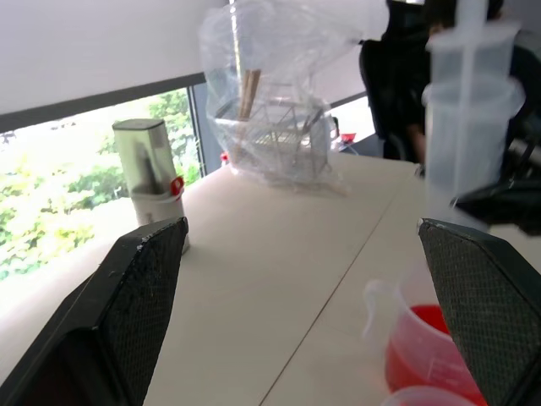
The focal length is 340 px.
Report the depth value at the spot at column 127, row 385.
6.4 cm

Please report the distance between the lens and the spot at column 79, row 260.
48.2 cm

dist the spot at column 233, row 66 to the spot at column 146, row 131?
22.1 cm

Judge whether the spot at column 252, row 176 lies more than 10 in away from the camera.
Yes

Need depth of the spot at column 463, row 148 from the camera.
18.5 cm

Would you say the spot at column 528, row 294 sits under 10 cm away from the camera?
Yes

